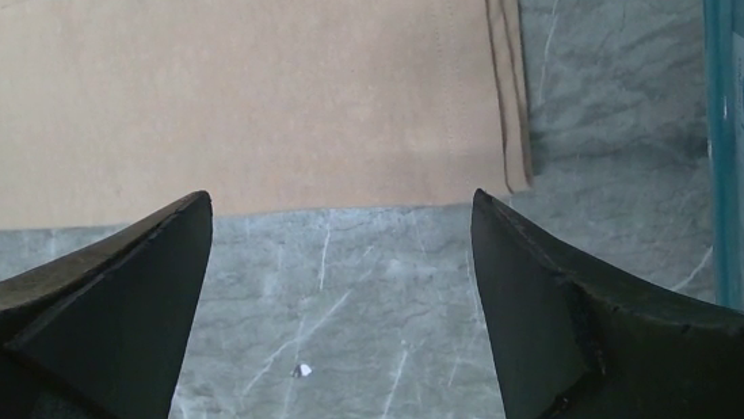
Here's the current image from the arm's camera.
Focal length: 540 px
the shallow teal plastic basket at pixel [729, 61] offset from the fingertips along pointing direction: 13 mm
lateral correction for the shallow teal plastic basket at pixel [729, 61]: 93 mm to the right
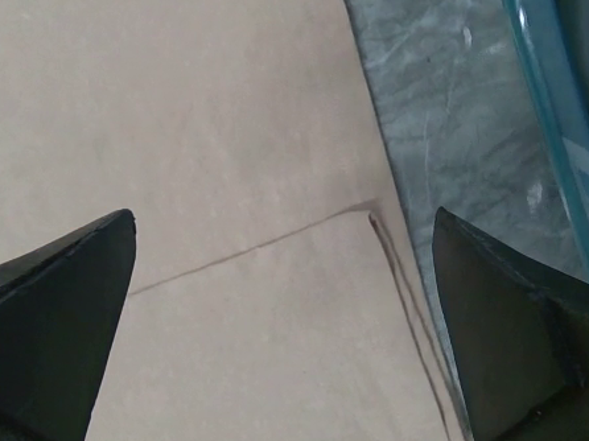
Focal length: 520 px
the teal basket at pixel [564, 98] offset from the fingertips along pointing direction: 41 mm
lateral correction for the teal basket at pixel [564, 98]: 90 mm to the right
